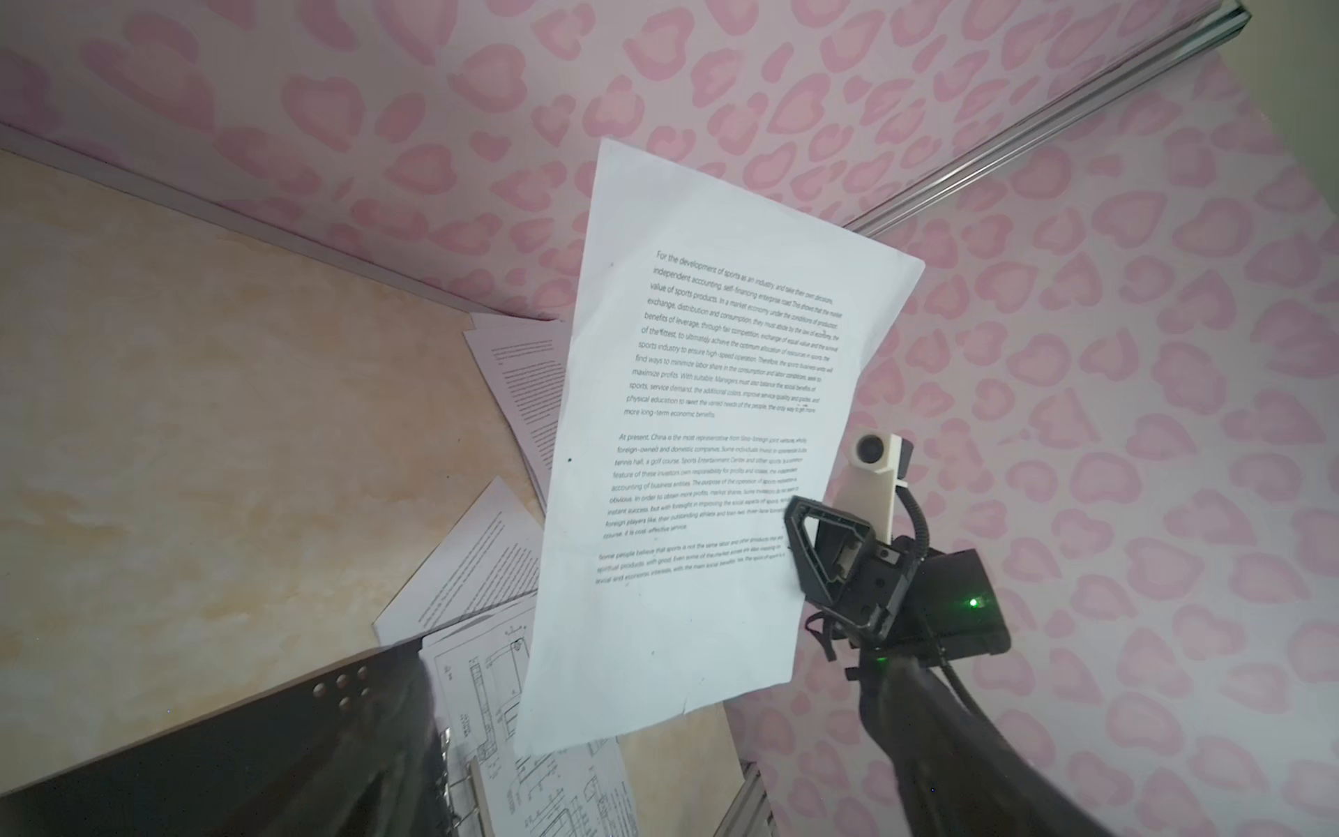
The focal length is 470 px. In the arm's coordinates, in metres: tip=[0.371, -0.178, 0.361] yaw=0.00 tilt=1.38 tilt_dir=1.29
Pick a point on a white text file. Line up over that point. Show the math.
White text file: at (710, 448)
Where the gripper would land: (79, 822)
Gap right in the picture ≈ 0.104 m
Gap up in the picture ≈ 0.145 m
Picture right, in the arm's axes = (cos(yaw), sin(yaw)) = (cos(0.00), sin(0.00)) = (1.000, 0.000)
Picture up, in the arm's axes = (-sin(yaw), cos(yaw)) = (0.000, 1.000)
Move = gap right × picture right + gap up × picture up = 0.104 × (1.000, 0.000) + 0.145 × (0.000, 1.000) = (0.104, 0.145) m
Target = tip + move = (0.371, -0.178) + (0.104, 0.145) = (0.475, -0.033) m
Length of the move = √(0.104² + 0.145²) = 0.178 m
Lined up already (within 0.02 m)? 0.178 ≥ 0.02, so no
